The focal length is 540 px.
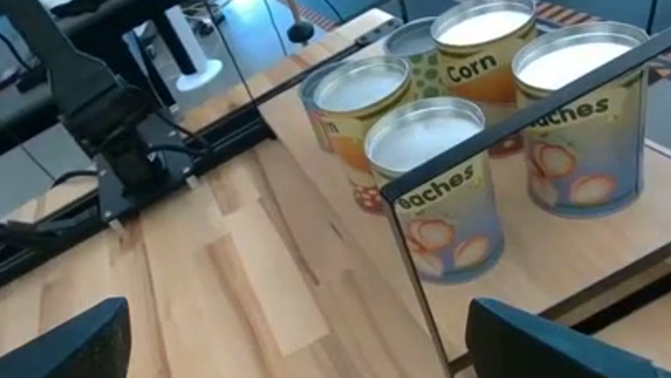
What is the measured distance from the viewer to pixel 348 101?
15.11 inches

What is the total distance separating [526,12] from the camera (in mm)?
389

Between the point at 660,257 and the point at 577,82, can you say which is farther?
the point at 660,257

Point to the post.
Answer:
[405, 264]

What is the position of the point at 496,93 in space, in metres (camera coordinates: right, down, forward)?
(0.109, -0.065, 0.399)

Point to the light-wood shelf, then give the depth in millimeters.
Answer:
(633, 229), 354 millimeters

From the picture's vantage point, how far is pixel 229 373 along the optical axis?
413 mm

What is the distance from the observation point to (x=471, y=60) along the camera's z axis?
1.275 ft

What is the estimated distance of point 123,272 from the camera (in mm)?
552

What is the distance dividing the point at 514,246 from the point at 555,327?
28.6cm

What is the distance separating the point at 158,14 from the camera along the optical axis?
0.91m

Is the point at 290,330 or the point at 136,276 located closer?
the point at 290,330

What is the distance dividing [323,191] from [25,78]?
75.5 centimetres

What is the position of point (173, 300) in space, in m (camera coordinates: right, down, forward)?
(-0.156, 0.107, 0.497)

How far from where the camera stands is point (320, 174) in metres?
0.50

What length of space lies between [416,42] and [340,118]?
12.9cm

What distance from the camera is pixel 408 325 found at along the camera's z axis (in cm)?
40.1

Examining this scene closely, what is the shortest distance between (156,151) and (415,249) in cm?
41.8

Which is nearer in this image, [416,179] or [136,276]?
[416,179]
